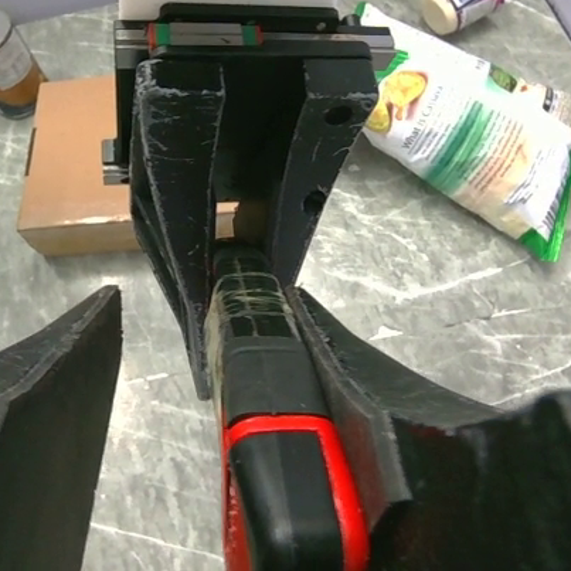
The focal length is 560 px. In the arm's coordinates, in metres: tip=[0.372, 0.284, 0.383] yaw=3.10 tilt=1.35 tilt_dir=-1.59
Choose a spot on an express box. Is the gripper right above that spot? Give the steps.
Express box: at (75, 170)
Going straight down, the gripper lands at: (200, 300)
Gap right in the image ≈ -0.179 m
Gap up in the image ≈ 0.254 m
Image right, in the arm's axes = (cos(yaw), sin(yaw)) = (cos(3.10), sin(3.10)) = (-0.999, 0.042)
Image up, in the arm's axes = (-sin(yaw), cos(yaw)) = (-0.042, -0.999)
Move = gap right * image right + gap up * image up = -0.179 * (-0.999, 0.042) + 0.254 * (-0.042, -0.999) = (0.168, -0.261) m
New position = tip + move = (0.372, 0.284) + (0.168, -0.261) = (0.540, 0.023) m
Length of the move = sqrt(0.168^2 + (-0.261)^2) = 0.310 m
Lined up (within 0.02 m)? 0.310 >= 0.02, so no
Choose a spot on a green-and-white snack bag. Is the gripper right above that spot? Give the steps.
Green-and-white snack bag: at (479, 135)
Going straight down, the gripper lands at: (200, 300)
Gap right in the image ≈ 0.197 m
Gap up in the image ≈ 0.243 m
Image right, in the arm's axes = (cos(yaw), sin(yaw)) = (cos(3.10), sin(3.10)) = (-0.999, 0.042)
Image up, in the arm's axes = (-sin(yaw), cos(yaw)) = (-0.042, -0.999)
Move = gap right * image right + gap up * image up = 0.197 * (-0.999, 0.042) + 0.243 * (-0.042, -0.999) = (-0.207, -0.234) m
New position = tip + move = (0.372, 0.284) + (-0.207, -0.234) = (0.165, 0.050) m
Length of the move = sqrt((-0.207)^2 + (-0.234)^2) = 0.312 m
Lined up (within 0.02 m)? 0.312 >= 0.02, so no
